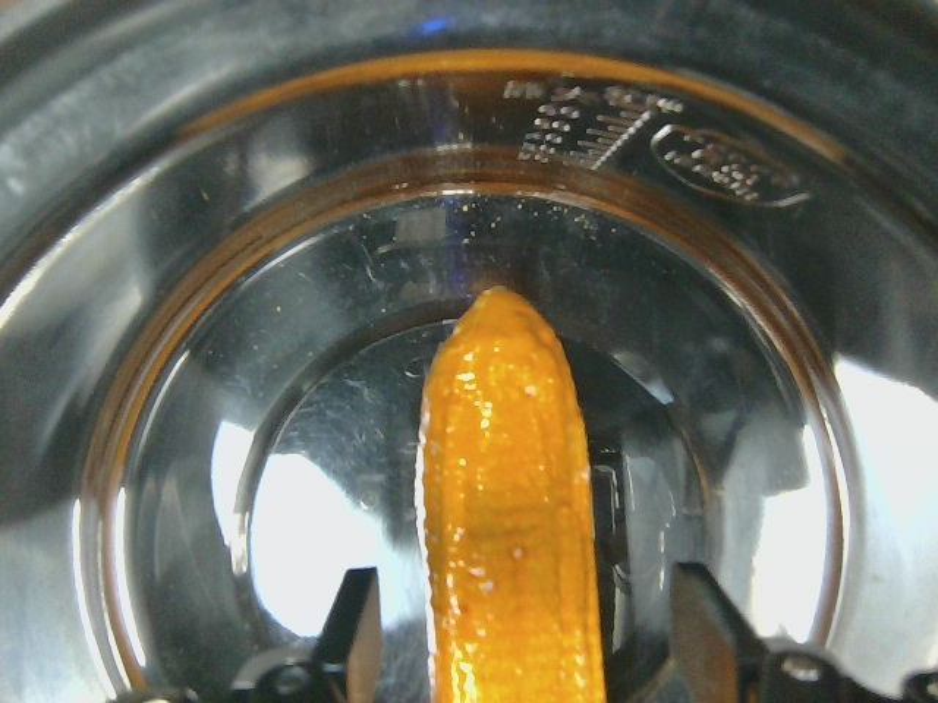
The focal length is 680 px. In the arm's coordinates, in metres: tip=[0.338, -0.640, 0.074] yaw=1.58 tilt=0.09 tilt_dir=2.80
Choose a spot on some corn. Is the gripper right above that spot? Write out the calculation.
Corn: pixel (504, 500)
Going straight down, the gripper lands at: (523, 601)
Offset right in the picture ≈ -0.005 m
Offset up in the picture ≈ 0.028 m
Picture right, in the arm's axes = (cos(yaw), sin(yaw)) = (cos(1.58), sin(1.58)) = (-0.009, 1.000)
Picture up, in the arm's axes = (-sin(yaw), cos(yaw)) = (-1.000, -0.009)
Move = offset right · picture right + offset up · picture up = -0.005 · (-0.009, 1.000) + 0.028 · (-1.000, -0.009) = (-0.028, -0.005) m
New position = tip + move = (0.338, -0.640) + (-0.028, -0.005) = (0.310, -0.645) m
Length of the move = √((-0.028)² + (-0.005)²) = 0.028 m
Lined up (within 0.02 m)? 0.028 ≥ 0.02, so no
